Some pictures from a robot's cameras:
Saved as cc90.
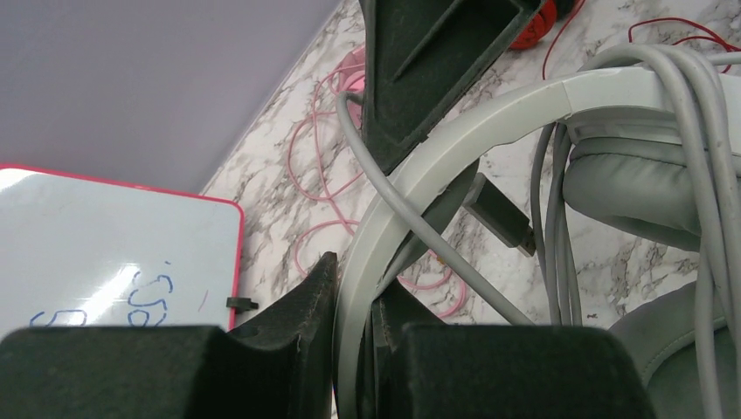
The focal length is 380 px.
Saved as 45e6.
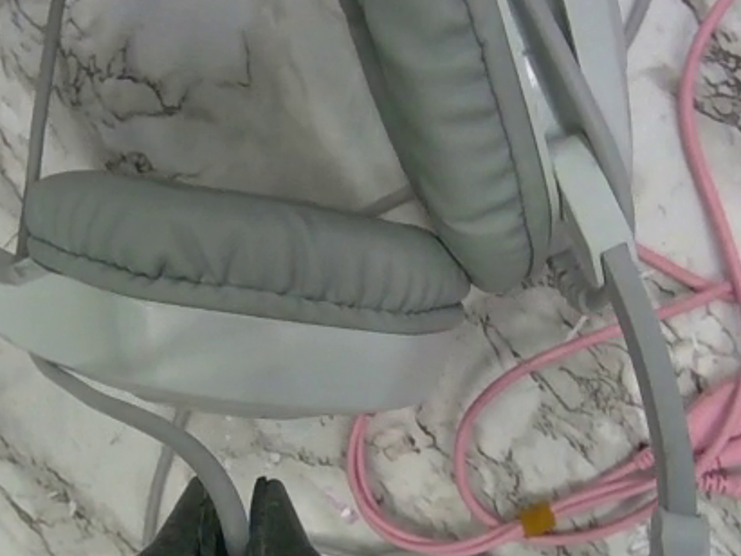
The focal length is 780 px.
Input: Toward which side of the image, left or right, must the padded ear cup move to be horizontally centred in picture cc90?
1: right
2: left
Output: 2: left
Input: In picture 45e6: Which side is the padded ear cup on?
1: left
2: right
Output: 1: left
